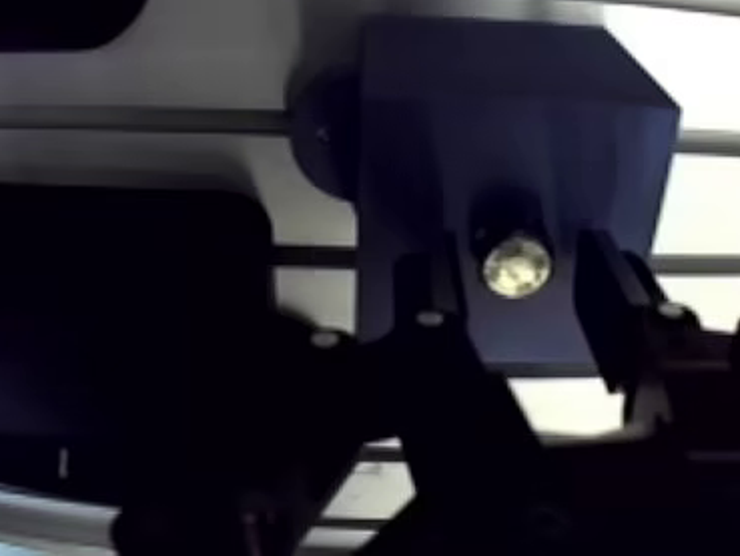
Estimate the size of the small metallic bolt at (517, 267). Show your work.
Actual span ≈ 1.6 cm
Edge pixels: (494, 291), (542, 242)
Span in pixels = √((542 - 494)² + (291 - 242)²) = 69 px
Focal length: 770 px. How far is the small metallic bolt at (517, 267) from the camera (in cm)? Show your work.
Distance = focal length × actual span / span in pixels = 770 × 1.6 / 69 = 17.9 cm
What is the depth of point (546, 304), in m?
0.190
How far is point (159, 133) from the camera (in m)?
0.248
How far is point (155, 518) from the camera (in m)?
0.088
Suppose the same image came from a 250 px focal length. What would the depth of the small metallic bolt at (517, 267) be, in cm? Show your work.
Distance = focal length × actual span / span in pixels = 250 × 1.6 / 69 = 5.8 cm
